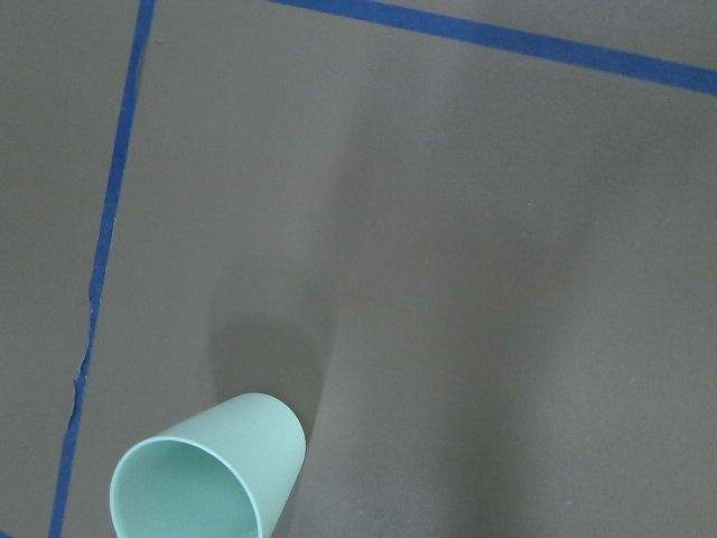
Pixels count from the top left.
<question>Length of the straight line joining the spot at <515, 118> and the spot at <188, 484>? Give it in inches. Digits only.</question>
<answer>10</answer>
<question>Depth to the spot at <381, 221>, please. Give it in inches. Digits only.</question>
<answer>11</answer>
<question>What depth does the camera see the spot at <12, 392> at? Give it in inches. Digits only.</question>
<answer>14</answer>
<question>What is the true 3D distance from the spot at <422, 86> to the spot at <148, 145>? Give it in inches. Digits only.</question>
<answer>6</answer>
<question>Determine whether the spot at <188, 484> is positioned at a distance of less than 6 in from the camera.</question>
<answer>nope</answer>
